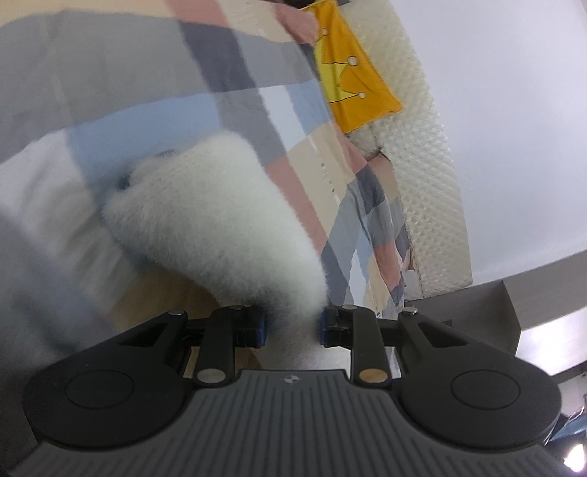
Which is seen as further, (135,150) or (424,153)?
(424,153)

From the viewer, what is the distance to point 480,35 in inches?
37.94

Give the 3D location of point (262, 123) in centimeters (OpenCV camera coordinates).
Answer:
(-7.1, -22.6, 55.5)

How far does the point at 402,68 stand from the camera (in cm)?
111.7

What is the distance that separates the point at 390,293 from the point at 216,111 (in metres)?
1.124

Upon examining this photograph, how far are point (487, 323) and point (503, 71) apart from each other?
169.9 cm

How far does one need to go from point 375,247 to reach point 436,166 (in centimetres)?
57.6

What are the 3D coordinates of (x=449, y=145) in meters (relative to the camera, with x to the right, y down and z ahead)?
(0.794, -0.446, 1.240)

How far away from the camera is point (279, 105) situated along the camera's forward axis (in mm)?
652

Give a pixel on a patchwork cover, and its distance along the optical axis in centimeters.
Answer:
[153,73], 29.5 centimeters

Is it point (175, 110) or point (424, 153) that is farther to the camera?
point (424, 153)

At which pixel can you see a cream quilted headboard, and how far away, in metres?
[429,154], 1.283 metres

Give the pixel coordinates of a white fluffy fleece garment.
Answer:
[216,219]

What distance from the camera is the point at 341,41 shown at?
3.309ft

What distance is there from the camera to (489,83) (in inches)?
42.63

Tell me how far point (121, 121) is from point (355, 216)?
0.896m

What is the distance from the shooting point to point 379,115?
1.162 metres

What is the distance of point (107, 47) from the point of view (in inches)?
8.80

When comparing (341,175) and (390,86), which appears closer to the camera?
(341,175)

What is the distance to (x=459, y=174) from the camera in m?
1.362
